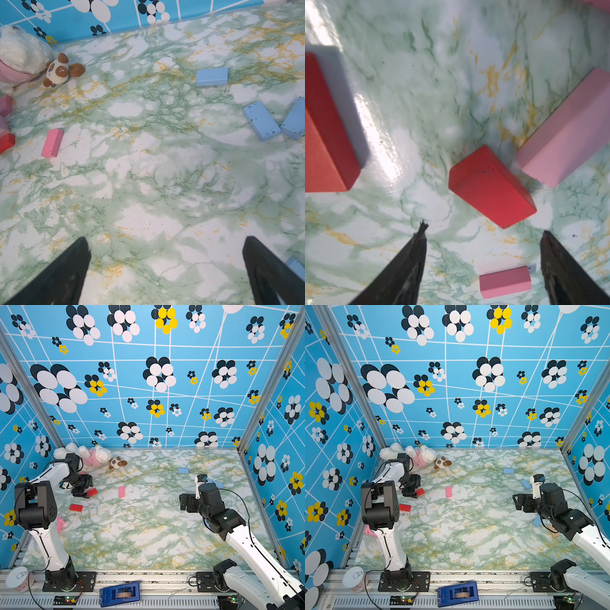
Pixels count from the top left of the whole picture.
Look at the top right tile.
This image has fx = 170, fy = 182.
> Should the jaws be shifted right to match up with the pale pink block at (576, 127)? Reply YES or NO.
YES
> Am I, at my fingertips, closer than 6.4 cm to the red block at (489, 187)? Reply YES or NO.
YES
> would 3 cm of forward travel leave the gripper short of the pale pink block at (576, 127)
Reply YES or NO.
NO
